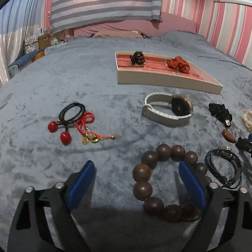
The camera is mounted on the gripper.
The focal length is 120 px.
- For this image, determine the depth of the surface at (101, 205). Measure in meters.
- Roughly 0.096 m.
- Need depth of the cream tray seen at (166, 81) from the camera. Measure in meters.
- Roughly 0.262 m.
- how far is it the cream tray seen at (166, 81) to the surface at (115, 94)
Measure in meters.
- Roughly 0.129 m.
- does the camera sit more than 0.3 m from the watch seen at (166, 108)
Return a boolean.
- False
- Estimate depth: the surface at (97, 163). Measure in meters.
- Roughly 0.131 m.
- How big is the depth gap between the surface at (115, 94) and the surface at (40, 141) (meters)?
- Roughly 0.083 m.
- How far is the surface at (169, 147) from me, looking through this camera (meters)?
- Roughly 0.150 m.
